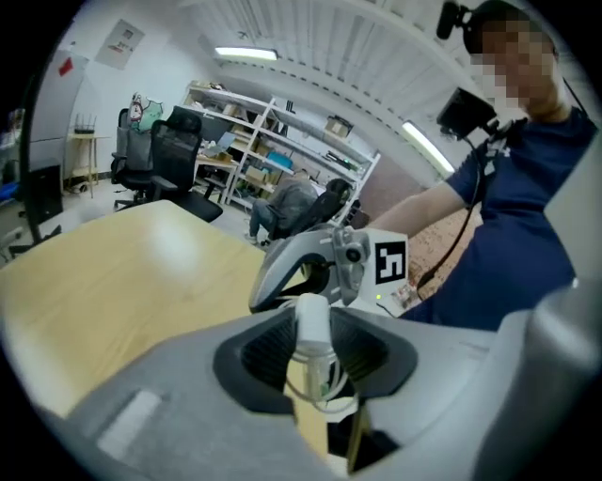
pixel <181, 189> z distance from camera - 3 ft.
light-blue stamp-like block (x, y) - Not in this picture.
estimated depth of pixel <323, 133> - 6 ft.
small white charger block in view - Yes.
